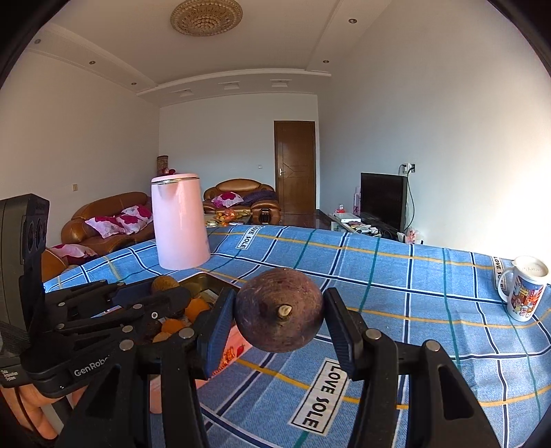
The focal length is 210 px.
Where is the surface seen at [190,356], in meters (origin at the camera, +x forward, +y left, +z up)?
(0.064, 0.032, -0.044)

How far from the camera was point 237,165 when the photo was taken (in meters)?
4.10

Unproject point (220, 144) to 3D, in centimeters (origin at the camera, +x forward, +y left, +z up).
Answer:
(394.1, 117.3, 189.8)

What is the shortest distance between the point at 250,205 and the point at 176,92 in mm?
2793

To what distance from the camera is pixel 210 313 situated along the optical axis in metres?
0.09

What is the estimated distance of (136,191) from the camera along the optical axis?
2918 millimetres

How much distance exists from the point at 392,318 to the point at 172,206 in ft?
1.53

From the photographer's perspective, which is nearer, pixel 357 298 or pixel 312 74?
pixel 357 298

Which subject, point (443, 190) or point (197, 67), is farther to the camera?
point (197, 67)

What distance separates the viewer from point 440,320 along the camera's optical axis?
0.23 meters

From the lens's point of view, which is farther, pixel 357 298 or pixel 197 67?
pixel 197 67

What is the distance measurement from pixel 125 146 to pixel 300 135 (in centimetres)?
345.6

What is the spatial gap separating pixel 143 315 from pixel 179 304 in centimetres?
3.5

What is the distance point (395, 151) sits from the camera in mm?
1594

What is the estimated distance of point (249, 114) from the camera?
3.83 meters

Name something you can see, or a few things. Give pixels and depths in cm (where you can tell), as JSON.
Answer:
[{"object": "dark purple-brown round fruit", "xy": [279, 315], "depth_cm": 8.8}, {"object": "tray", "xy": [207, 281], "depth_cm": 34.3}, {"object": "printed white mug", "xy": [525, 293]}]

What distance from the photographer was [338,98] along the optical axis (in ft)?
8.98

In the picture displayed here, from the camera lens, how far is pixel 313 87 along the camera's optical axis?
342.1cm
